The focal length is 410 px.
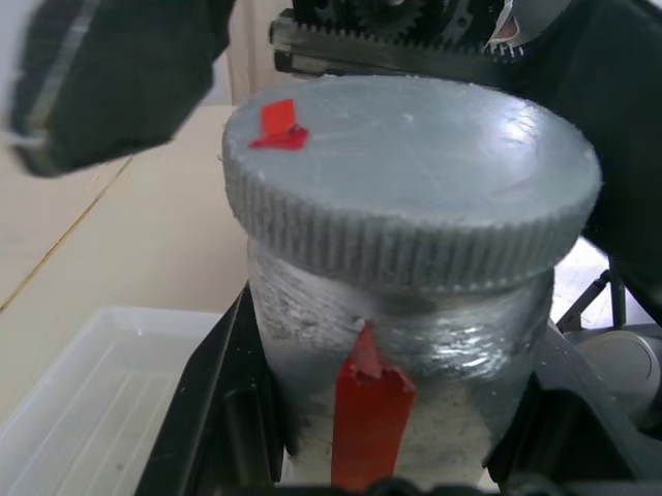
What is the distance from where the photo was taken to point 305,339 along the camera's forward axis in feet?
0.18

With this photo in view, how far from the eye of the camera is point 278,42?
0.309 feet

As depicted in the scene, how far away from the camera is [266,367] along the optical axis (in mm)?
62

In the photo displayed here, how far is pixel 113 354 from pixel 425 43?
240 mm

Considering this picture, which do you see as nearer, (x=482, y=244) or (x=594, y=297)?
(x=482, y=244)

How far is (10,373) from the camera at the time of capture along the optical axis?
23.6cm

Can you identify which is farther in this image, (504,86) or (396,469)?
(504,86)

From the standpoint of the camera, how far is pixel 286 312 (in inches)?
2.18

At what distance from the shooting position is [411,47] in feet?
0.29

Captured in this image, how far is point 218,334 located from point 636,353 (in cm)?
42.7

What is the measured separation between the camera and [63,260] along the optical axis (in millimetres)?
335

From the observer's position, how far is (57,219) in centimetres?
38.7

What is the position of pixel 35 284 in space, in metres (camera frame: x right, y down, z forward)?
(-0.230, 0.028, 0.312)

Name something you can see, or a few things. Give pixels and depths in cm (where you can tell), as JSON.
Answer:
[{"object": "jar", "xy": [414, 363], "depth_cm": 5.3}, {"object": "box", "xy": [92, 399]}]

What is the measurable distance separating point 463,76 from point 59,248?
1.231ft

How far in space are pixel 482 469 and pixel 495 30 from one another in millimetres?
86

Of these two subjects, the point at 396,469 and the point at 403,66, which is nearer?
the point at 396,469

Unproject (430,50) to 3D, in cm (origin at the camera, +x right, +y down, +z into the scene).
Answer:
(2.2, -4.4, 8.9)
